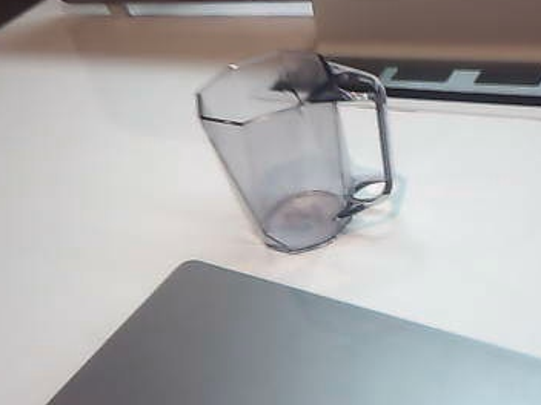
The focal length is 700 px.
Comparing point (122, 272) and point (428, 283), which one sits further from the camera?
point (122, 272)

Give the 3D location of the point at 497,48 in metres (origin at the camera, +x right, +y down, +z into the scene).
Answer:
(0.183, -0.125, 0.557)

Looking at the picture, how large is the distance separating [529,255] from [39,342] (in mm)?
291

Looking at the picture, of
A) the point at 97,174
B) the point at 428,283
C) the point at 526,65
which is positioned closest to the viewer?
the point at 428,283

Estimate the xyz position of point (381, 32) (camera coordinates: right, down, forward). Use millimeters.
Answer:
(99, -150, 616)

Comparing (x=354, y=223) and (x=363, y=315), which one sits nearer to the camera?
(x=363, y=315)

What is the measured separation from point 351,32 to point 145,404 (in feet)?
1.342

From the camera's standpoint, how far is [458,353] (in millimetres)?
309

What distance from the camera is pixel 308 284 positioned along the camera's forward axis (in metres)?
0.403

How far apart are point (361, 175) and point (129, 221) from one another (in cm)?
17.0

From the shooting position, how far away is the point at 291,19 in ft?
2.361

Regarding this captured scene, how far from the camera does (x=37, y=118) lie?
69.3 cm

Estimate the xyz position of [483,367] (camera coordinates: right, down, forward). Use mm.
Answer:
(93, 72, 300)

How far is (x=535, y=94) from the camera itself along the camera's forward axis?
1.606 feet

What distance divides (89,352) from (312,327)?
144 millimetres

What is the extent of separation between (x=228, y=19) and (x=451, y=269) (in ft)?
1.562

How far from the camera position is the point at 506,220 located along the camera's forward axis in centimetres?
39.8

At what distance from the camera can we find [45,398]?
1.289 ft

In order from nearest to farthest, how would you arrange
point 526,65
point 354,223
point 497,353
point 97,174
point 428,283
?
point 497,353 → point 428,283 → point 354,223 → point 526,65 → point 97,174

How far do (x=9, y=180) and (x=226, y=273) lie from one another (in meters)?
0.294

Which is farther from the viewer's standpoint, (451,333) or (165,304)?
(165,304)

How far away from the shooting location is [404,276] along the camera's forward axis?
1.265 ft

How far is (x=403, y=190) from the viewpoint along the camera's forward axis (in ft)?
1.462
